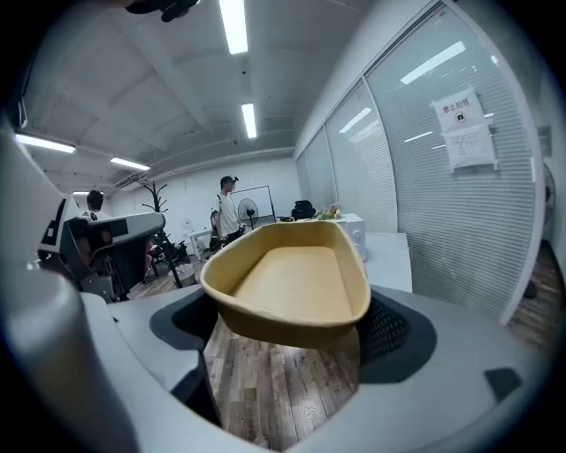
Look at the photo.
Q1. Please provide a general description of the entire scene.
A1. The photograph shows a wide-angle view of an indoor workspace with a wooden-looking floor, a white ceiling with bright strip lights, and a glass partition on the right bearing a paper notice. A tan, open-topped container is positioned between the grey and black parts of a gripper in the foreground. In the background, people can be seen near a fan, a dark coat stand and various pieces of equipment.

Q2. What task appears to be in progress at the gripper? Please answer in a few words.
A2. Holding a tan container.

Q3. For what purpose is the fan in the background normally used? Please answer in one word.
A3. Cooling

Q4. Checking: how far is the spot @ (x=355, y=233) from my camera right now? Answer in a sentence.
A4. The distance between the lens and the spot @ (x=355, y=233) is 2.5 ft.

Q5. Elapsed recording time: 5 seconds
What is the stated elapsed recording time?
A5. The stated elapsed recording time is 5 seconds.

